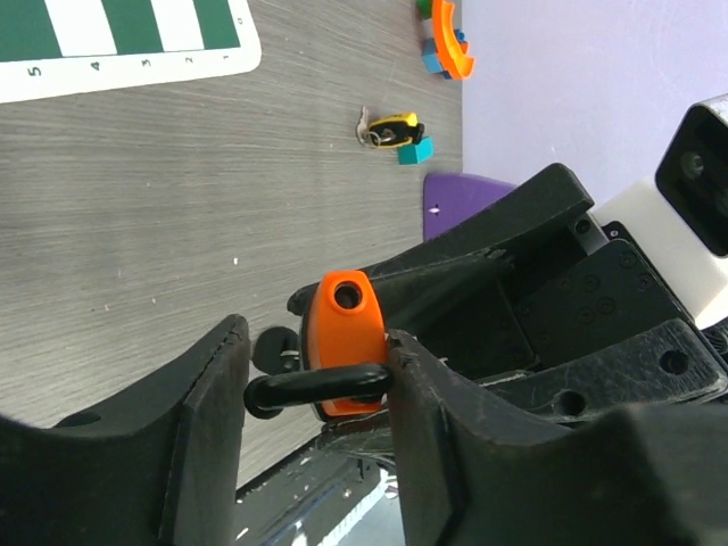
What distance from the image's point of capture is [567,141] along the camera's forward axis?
0.777 meters

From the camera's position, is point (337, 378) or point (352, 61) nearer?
point (337, 378)

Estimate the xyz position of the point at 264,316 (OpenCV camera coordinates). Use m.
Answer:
(-0.087, 0.038, 0.424)

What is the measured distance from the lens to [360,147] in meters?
0.545

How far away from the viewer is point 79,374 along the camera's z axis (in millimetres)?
283

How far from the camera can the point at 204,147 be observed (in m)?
0.357

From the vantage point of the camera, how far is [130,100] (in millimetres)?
304

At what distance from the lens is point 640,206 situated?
0.198m

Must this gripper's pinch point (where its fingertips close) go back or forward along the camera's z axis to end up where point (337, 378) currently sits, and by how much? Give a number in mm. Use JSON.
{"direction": "back", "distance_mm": 30}

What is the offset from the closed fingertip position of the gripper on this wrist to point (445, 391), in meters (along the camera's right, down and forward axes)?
(0.029, 0.003, -0.058)

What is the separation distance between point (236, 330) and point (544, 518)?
93 mm

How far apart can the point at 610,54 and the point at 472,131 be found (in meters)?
0.220

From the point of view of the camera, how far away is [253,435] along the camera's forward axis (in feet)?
1.368

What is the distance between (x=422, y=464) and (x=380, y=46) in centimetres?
56.3

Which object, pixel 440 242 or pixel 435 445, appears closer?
pixel 435 445

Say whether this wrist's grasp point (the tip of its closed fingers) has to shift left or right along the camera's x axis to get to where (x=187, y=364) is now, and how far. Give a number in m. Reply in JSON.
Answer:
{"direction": "left", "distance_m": 0.023}

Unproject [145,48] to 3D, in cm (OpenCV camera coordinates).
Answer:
(-14.3, -14.7, 30.9)

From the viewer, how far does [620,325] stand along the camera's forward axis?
0.597 feet

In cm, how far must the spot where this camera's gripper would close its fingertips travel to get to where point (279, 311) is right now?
29.9

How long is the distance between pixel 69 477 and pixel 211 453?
53mm

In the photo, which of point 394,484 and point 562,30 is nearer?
point 394,484

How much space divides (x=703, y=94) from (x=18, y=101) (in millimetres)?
790

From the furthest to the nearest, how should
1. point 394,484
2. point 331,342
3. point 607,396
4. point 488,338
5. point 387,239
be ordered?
point 394,484, point 387,239, point 488,338, point 607,396, point 331,342

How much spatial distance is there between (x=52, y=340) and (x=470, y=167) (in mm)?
712

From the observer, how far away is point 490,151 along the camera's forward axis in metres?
0.836

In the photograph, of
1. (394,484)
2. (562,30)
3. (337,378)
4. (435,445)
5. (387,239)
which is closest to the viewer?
(435,445)

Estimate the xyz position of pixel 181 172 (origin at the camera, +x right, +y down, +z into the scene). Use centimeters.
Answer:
(-13.0, -7.2, 34.1)
